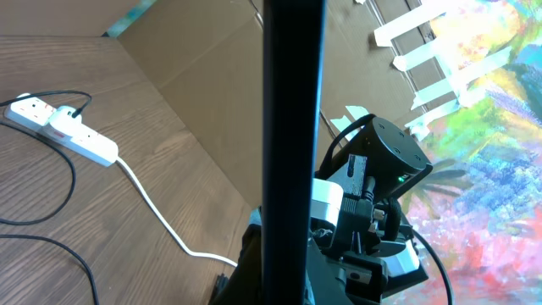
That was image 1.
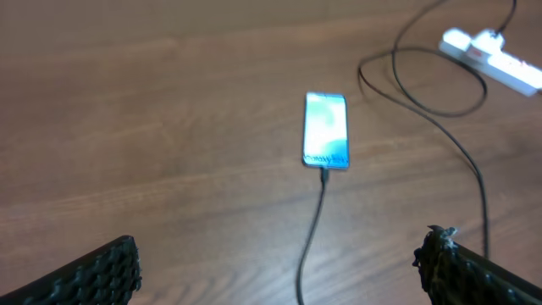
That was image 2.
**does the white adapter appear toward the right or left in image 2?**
right

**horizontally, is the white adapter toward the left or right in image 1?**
left

